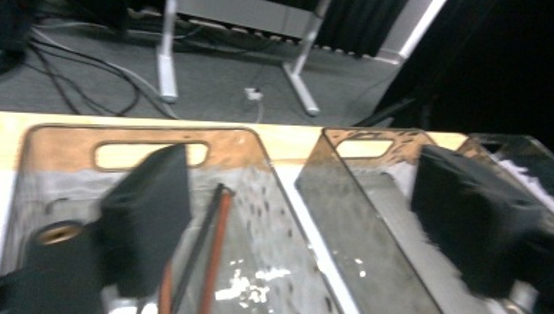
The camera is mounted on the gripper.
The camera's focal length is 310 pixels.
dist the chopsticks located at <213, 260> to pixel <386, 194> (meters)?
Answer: 0.233 m or so.
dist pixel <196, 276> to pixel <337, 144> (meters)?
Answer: 0.182 m or so.
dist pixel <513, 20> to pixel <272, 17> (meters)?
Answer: 1.022 m or so.
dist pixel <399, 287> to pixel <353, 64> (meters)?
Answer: 2.382 m or so.
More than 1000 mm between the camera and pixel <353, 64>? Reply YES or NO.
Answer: YES
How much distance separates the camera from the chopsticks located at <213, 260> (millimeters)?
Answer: The chopsticks located at <213, 260> sits about 239 mm away.
